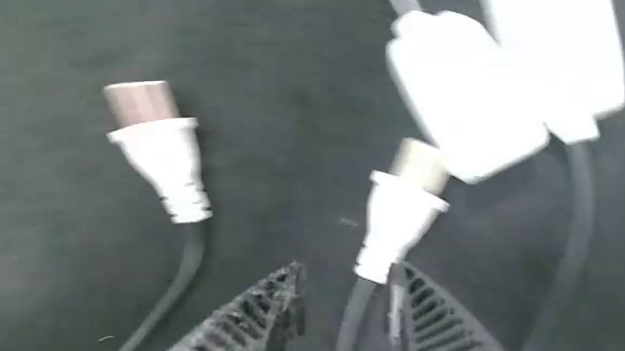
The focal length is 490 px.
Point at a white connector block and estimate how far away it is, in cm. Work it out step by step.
Location: (467, 96)
Opposite edges: (418, 12), (512, 165)
Apparent span = √((512 - 418)² + (165 - 12)²) = 180 px
True span ≈ 6.6 cm
Depth = focal length · true span / apparent span = 490 · 6.6 / 180 = 18.0 cm
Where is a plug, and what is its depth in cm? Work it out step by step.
Location: (157, 139)
Opposite edges: (118, 84), (209, 202)
Apparent span = √((209 - 118)² + (202 - 84)²) = 149 px
True span ≈ 5.3 cm
Depth = focal length · true span / apparent span = 490 · 5.3 / 149 = 17.4 cm
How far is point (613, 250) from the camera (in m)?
0.181
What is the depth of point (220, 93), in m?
0.191
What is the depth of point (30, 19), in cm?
19.6
